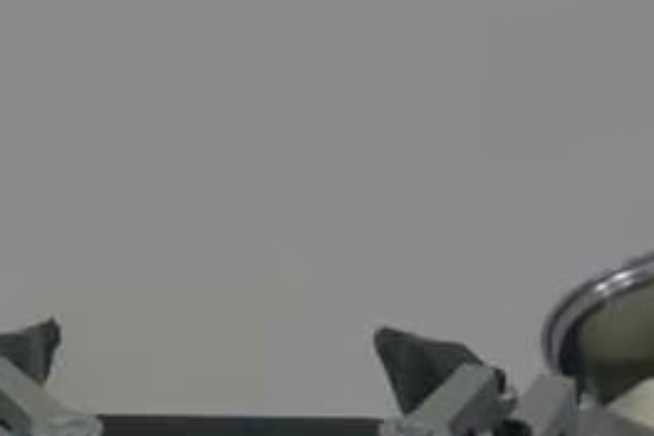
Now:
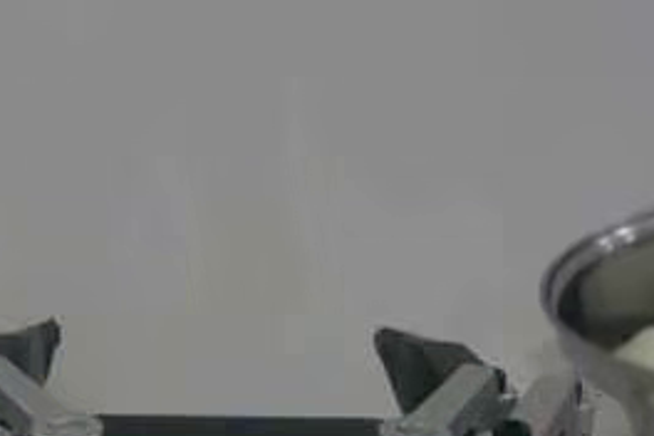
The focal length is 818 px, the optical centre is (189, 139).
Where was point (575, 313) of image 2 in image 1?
[574, 360]
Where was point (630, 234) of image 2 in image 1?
[627, 279]
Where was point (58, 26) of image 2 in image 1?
[61, 59]
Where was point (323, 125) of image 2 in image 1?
[324, 159]
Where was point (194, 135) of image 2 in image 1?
[196, 168]
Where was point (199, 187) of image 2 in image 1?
[200, 219]
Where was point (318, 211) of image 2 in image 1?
[318, 245]
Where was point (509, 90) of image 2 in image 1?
[507, 127]
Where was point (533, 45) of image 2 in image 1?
[531, 84]
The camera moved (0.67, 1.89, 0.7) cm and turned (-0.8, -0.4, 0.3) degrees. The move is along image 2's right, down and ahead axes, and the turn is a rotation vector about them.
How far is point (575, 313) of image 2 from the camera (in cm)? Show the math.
Match in image 1: (574, 360)
Lens distortion: small
With the camera's turn undone = (574, 360) rotated by (0.8, 0.4, -0.3) degrees = (581, 346)
Shift in y = 346 - 313 = 33 px
Pixels from centre = 346 - 139 = 207 px
Depth = (focal length * move down - pixels from centre * move ahead) / shift = (818 * 1.89 - 207 * 0.7) / 33 = (1546.02 - 144.9) / 33 = 1401.12 / 33 = 42.5 cm
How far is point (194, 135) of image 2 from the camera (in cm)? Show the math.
Match in image 1: (196, 168)
Lens distortion: small
With the camera's turn undone = (196, 168) rotated by (0.8, 0.4, -0.3) degrees = (202, 157)
Shift in y = 157 - 135 = 22 px
Pixels from centre = 157 - 139 = 18 px
Depth = (focal length * move down - pixels from centre * move ahead) / shift = (818 * 1.89 - 18 * 0.7) / 22 = (1546.02 - 12.6) / 22 = 1533.42 / 22 = 69.7 cm
